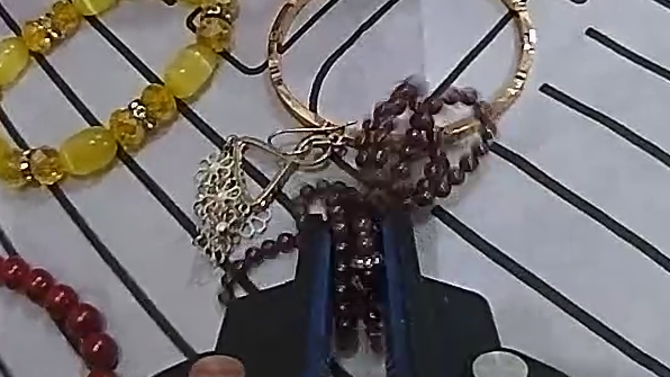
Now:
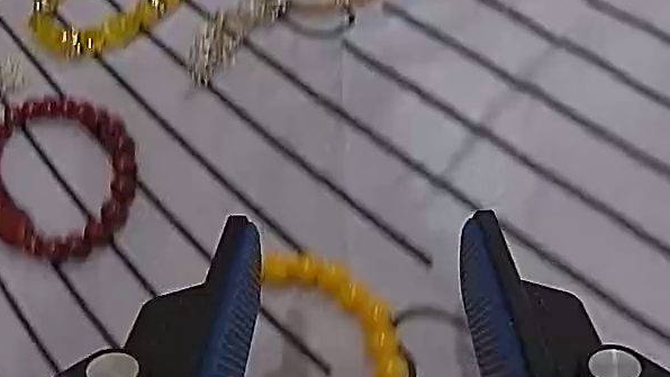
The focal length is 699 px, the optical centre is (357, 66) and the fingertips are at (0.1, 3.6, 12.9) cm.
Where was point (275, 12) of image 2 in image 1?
[325, 147]
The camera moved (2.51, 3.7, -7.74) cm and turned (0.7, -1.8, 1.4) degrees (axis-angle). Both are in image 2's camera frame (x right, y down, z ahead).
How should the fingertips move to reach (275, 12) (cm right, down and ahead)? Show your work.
Match in image 1: (325, 147)
Lens distortion: small
With the camera's turn undone = (325, 147) rotated by (-0.7, 1.8, -1.4) degrees = (349, 156)
Disparity in y = 156 - 12 = 144 px
Pixels from centre = 156 - 66 = 90 px
Depth = (focal length * move down - pixels from centre * move ahead) / disparity = (699 * 3.7 - 90 * (-7.74)) / 144 = (2586.3 - (-696.6)) / 144 = 3282.9 / 144 = 22.8 cm
Right of the camera = (x - centre x) * depth / focal length = (275 - 357) * 22.8 / 699 = -2.7 cm
Down from the camera = (y - centre y) * depth / focal length = (12 - 66) * 22.8 / 699 = -1.8 cm
Offset = (right, down, depth) - fingertips = (-2.7, -1.8, 22.8) - (0.1, 3.6, 12.9) = (-2.8, -5.4, 9.9) cm
Between the fingers? no
